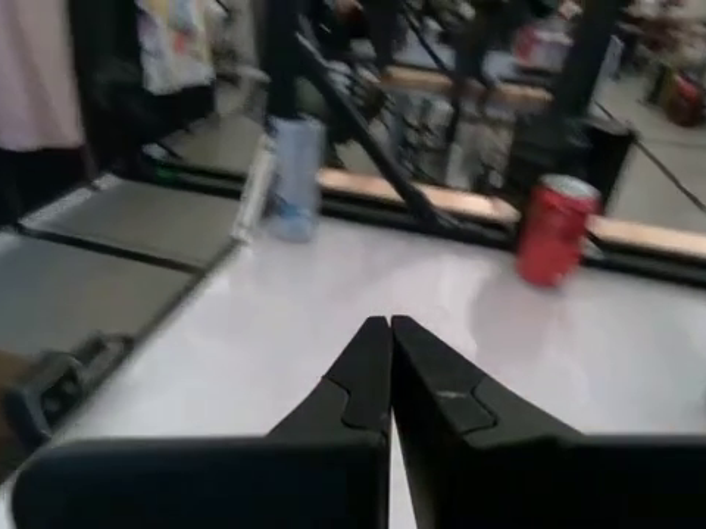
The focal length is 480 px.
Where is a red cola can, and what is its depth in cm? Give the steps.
Pixel: (567, 199)
Opposite edges: (536, 284), (574, 176)
Size in the image = √((574 − 536)² + (284 − 176)²) = 114 px
Real size ≈ 13.5 cm
Depth = focal length × real size / size in the image = 480 × 13.5 / 114 = 56.8 cm
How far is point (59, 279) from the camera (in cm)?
192.6
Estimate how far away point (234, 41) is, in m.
4.138
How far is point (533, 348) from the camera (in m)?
0.477
